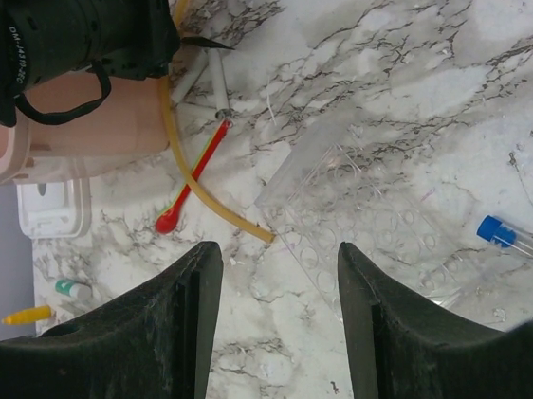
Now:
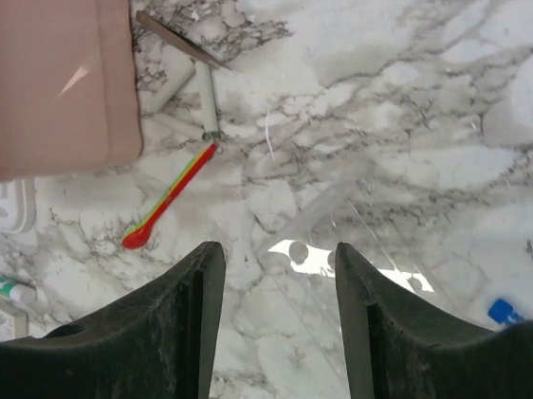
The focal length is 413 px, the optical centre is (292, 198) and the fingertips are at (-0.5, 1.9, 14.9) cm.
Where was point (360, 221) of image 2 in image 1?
[353, 165]
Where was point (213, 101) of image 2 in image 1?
[223, 83]
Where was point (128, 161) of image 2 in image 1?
[159, 153]
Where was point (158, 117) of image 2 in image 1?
[181, 108]
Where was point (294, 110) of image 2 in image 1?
[289, 75]
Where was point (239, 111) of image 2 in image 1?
[245, 87]
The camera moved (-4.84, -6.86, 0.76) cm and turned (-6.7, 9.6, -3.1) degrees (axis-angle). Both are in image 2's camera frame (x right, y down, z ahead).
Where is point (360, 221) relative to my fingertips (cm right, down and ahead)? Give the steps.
In image 1: (353, 165)
Lens distortion: small
Without the rotation = (353, 165) rotated by (6.7, -9.6, 3.1) degrees = (287, 118)
Disparity in y = 118 − 221 = -103 px
Pixels from centre = 118 − 198 = -80 px
Depth = (focal length × move down − pixels from centre × move ahead) ÷ disparity = (413 × (-6.86) − (-80) × 0.76) ÷ (-103) = (-2833.18 − (-60.8)) ÷ (-103) = -2772.38 ÷ (-103) = 26.9 cm
Right of the camera = (x − centre x) × depth ÷ focal length = (360 − 292) × 26.9 ÷ 413 = 4.4 cm
Down from the camera = (y − centre y) × depth ÷ focal length = (221 − 198) × 26.9 ÷ 413 = 1.5 cm
Offset = (right, down, depth) − fingertips = (4.4, 1.5, 26.9) − (-0.5, 1.9, 14.9) = (4.9, -0.4, 12.0) cm
Would closing now pinch that exact spot? no
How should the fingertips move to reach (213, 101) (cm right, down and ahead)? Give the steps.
In image 1: (223, 83)
Lens distortion: small
Without the rotation = (223, 83) rotated by (6.7, -9.6, 3.1) degrees = (153, 17)
Disparity in y = 17 − 101 = -84 px
Pixels from centre = 17 − 198 = -181 px
Depth = (focal length × move down − pixels from centre × move ahead) ÷ disparity = (413 × (-6.86) − (-181) × 0.76) ÷ (-84) = (-2833.18 − (-137.56)) ÷ (-84) = -2695.62 ÷ (-84) = 32.1 cm
Right of the camera = (x − centre x) × depth ÷ focal length = (213 − 292) × 32.1 ÷ 413 = -6.1 cm
Down from the camera = (y − centre y) × depth ÷ focal length = (101 − 198) × 32.1 ÷ 413 = -7.5 cm
Offset = (right, down, depth) − fingertips = (-6.1, -7.5, 32.1) − (-0.5, 1.9, 14.9) = (-5.6, -9.4, 17.2) cm
Would closing now pinch that exact spot? no
